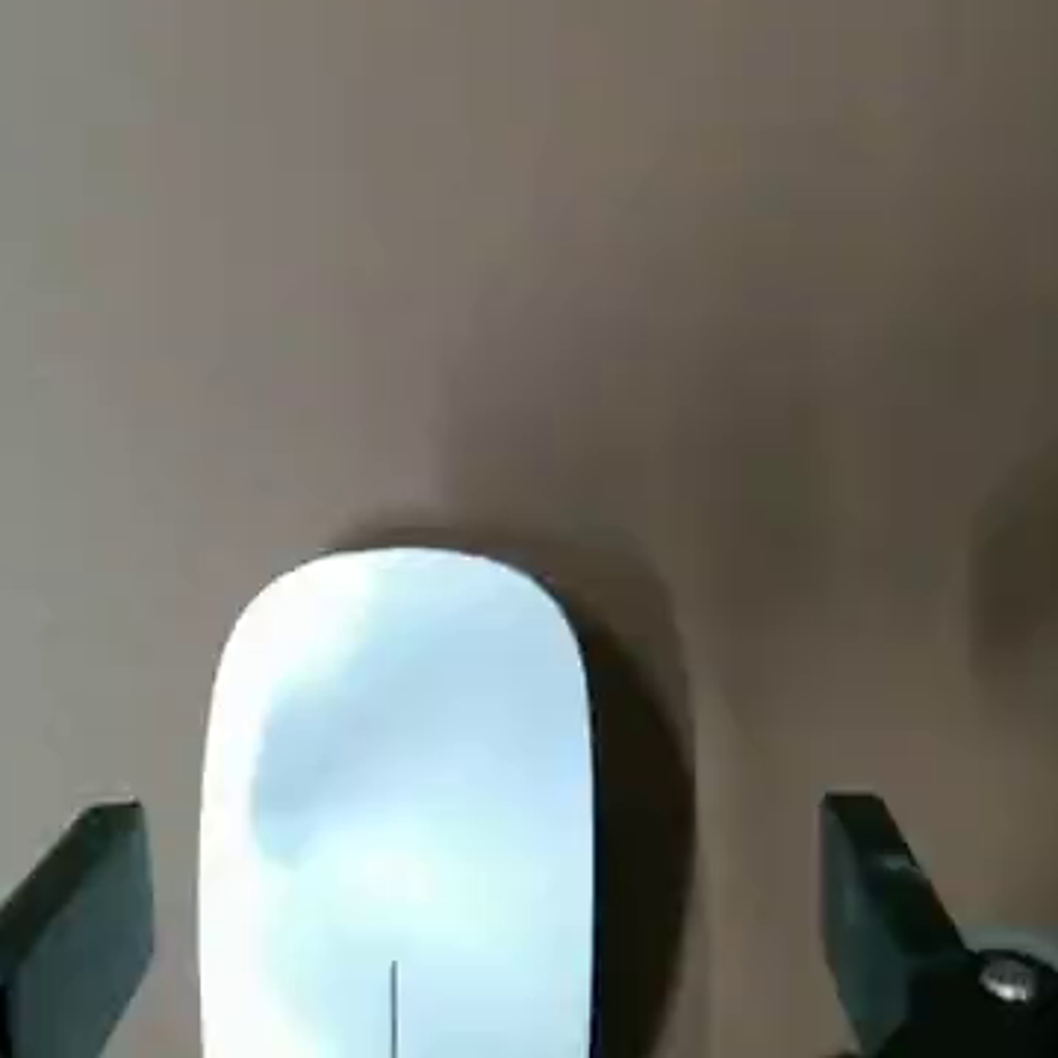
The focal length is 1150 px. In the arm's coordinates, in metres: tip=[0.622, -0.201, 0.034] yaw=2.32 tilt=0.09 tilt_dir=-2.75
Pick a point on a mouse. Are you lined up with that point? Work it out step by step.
Mouse: pixel (399, 806)
Where the gripper would land: (497, 788)
Offset right in the picture ≈ -0.015 m
Offset up in the picture ≈ -0.003 m
Picture right, in the arm's axes = (cos(yaw), sin(yaw)) = (cos(2.32), sin(2.32)) = (-0.681, 0.732)
Picture up, in the arm's axes = (-sin(yaw), cos(yaw)) = (-0.732, -0.681)
Move = offset right × picture right + offset up × picture up = -0.015 × (-0.681, 0.732) + (-0.003) × (-0.732, -0.681) = (0.012, -0.009) m
Goal = tip + move = (0.622, -0.201) + (0.012, -0.009) = (0.634, -0.210) m
Length of the move = √(0.012² + (-0.009)²) = 0.015 m
Lined up (within 0.02 m)? 0.015 < 0.02, so yes
